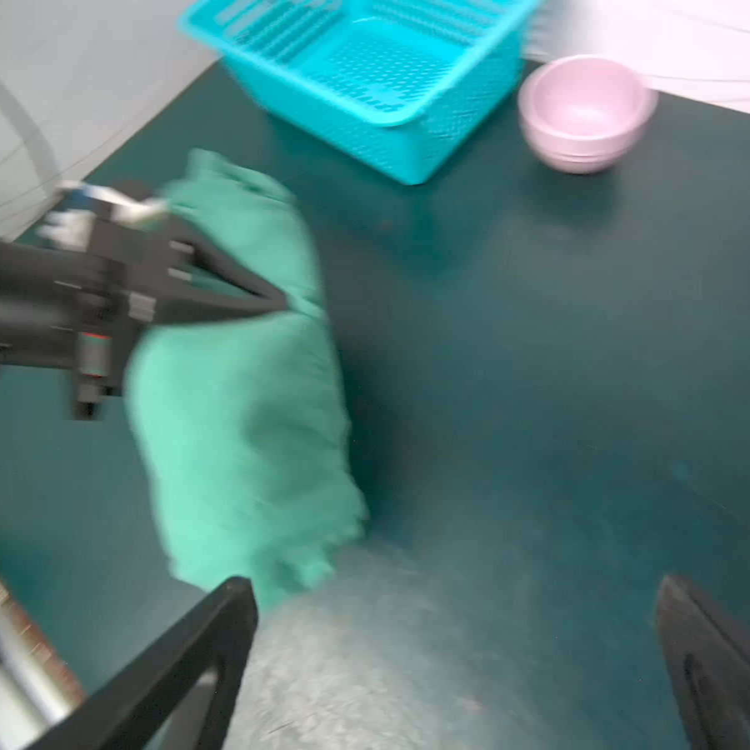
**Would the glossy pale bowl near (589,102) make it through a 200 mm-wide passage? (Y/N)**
Y

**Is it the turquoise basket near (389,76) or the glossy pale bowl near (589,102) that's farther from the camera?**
turquoise basket

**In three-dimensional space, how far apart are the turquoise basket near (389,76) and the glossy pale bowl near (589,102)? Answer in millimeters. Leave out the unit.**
269

